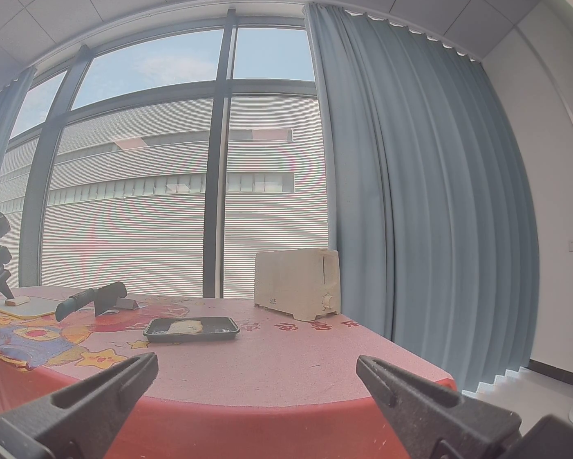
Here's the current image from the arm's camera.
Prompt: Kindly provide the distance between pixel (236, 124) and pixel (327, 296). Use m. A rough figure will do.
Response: 1.11 m

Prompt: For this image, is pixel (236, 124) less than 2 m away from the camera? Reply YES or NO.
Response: YES

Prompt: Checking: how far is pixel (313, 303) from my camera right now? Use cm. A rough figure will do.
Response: 45 cm

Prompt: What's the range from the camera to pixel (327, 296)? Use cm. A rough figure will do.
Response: 47 cm

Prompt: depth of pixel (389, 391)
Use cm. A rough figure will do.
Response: 7 cm

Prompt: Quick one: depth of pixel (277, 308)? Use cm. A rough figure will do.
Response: 50 cm

